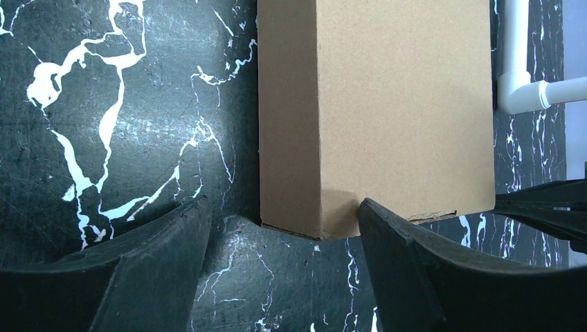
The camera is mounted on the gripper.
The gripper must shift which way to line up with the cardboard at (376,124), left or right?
Right
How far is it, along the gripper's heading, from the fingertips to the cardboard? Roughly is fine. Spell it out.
Four centimetres
